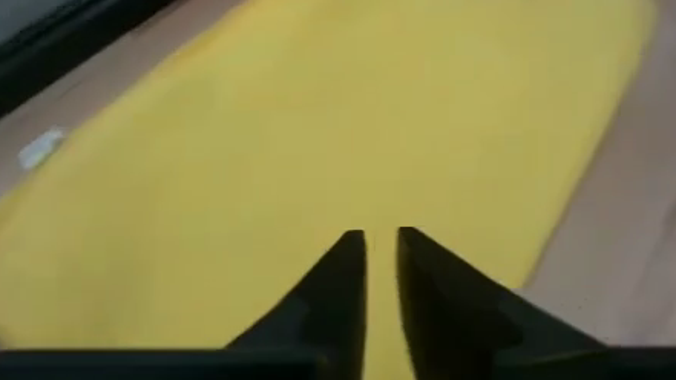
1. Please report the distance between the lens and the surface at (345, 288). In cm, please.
Approximately 7.6 cm.
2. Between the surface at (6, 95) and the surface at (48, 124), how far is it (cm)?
approx 2.6 cm
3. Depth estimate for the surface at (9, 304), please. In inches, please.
Estimated at 7.2 in.
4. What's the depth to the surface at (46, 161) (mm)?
It's 220 mm away.
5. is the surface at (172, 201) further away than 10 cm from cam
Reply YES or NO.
YES
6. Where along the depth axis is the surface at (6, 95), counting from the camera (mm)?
It's about 234 mm away.
